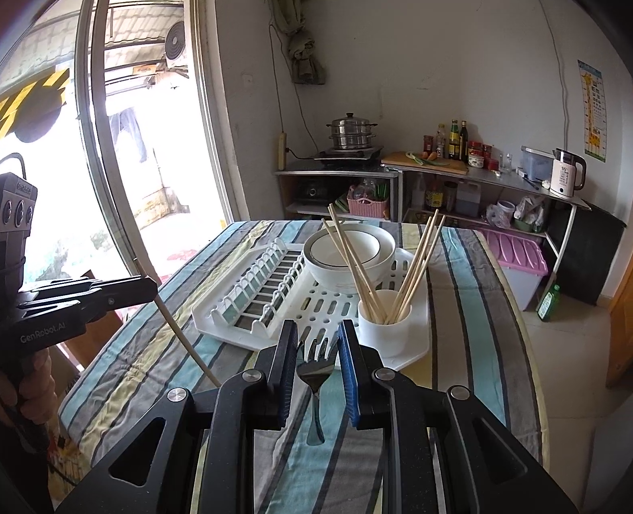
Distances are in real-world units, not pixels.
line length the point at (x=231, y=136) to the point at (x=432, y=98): 121.9 centimeters
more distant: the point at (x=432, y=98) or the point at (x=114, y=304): the point at (x=432, y=98)
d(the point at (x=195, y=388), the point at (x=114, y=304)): 22.5 centimeters
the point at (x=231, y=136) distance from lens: 111.6 centimeters
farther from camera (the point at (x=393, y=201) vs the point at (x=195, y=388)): the point at (x=393, y=201)
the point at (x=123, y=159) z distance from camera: 183.6 centimeters
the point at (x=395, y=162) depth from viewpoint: 113.4 centimeters
